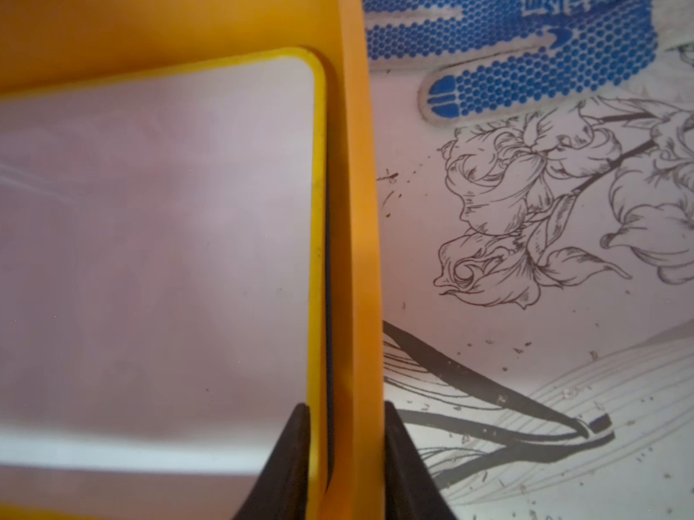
Describe the move, relative to the hand, that would put the fingertips at the white knitted glove at (518, 53). Measure in millimetres.
Answer:
Right by 90 mm; up by 107 mm; forward by 118 mm
